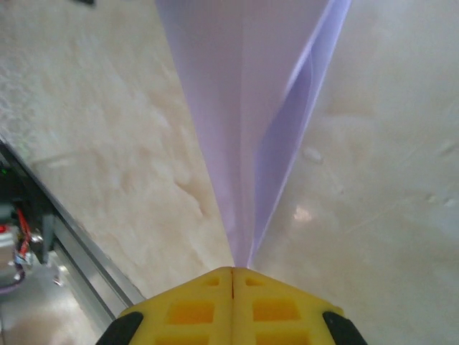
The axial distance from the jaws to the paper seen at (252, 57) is 4 cm.
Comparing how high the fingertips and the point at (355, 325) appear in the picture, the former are higher.
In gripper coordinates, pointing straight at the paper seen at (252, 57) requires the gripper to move up.
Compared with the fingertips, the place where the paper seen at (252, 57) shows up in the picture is higher.
